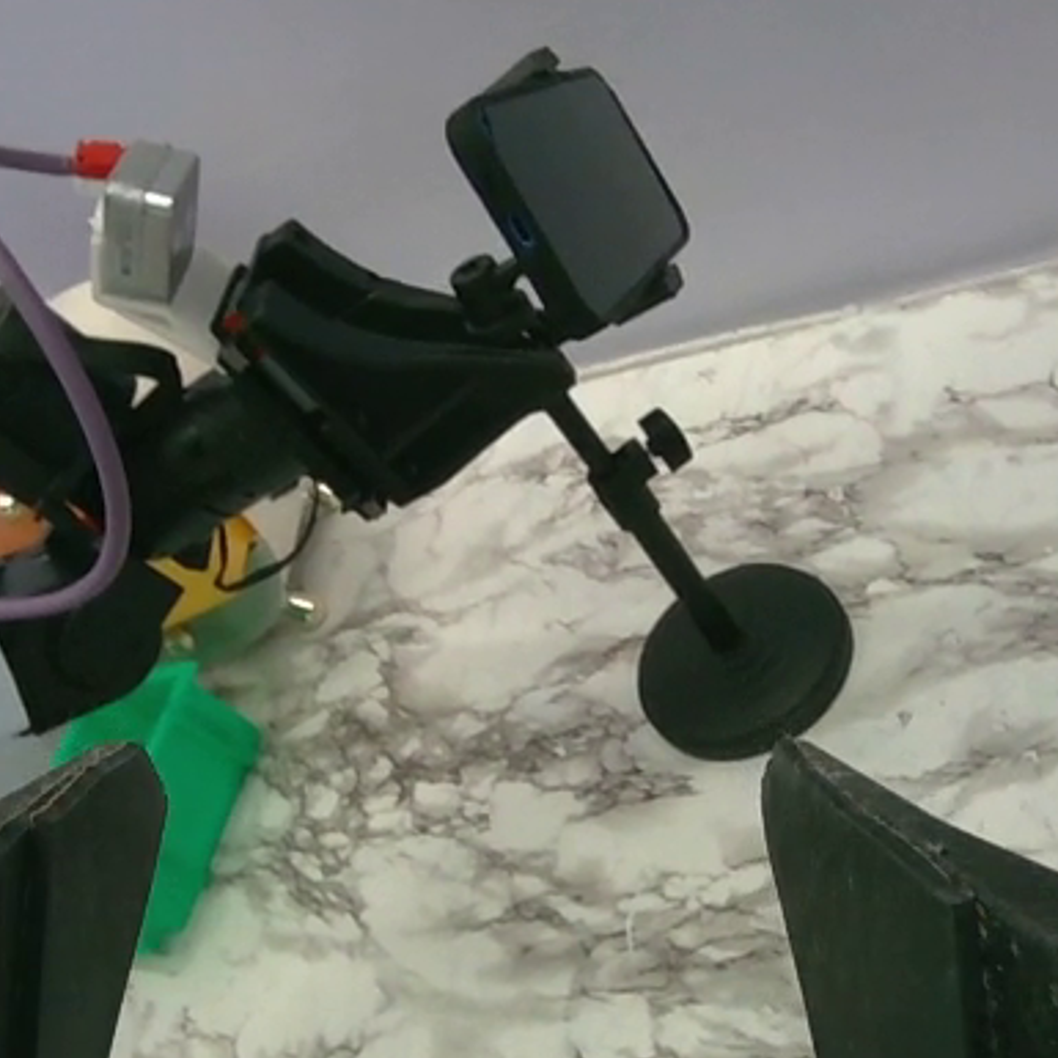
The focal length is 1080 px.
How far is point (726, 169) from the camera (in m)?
0.63
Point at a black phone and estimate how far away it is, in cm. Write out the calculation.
Pixel: (548, 144)
Edges: (509, 73), (638, 312)
Apparent span = √((638 − 509)² + (312 − 73)²) = 272 px
True span ≈ 8.3 cm
Distance = focal length × true span / apparent span = 1080 × 8.3 / 272 = 33.0 cm
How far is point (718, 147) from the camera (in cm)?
61.7
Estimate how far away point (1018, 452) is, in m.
0.54
